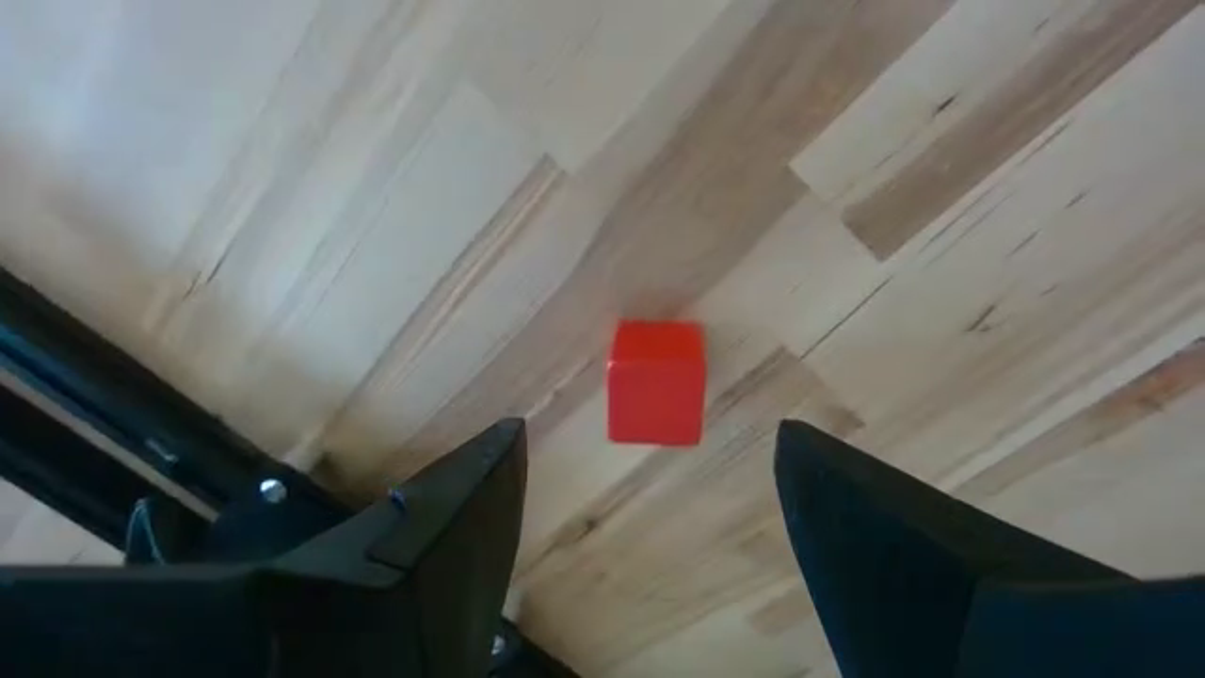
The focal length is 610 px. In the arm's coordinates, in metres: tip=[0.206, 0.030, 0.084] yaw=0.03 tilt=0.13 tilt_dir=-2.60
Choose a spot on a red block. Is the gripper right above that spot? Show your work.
Red block: pixel (658, 383)
Going straight down, the gripper lands at: (672, 289)
Offset right in the image ≈ -0.003 m
Offset up in the image ≈ -0.022 m
Image right, in the arm's axes = (cos(yaw), sin(yaw)) = (cos(0.03), sin(0.03)) = (1.000, 0.030)
Image up, in the arm's axes = (-sin(yaw), cos(yaw)) = (-0.030, 1.000)
Move = offset right × image right + offset up × image up = -0.003 × (1.000, 0.030) + (-0.022) × (-0.030, 1.000) = (-0.002, -0.022) m
New position = tip + move = (0.206, 0.030) + (-0.002, -0.022) = (0.204, 0.008) m
Distance to move = √((-0.002)² + (-0.022)²) = 0.022 m
Lined up (within 0.02 m)? 0.022 ≥ 0.02, so no
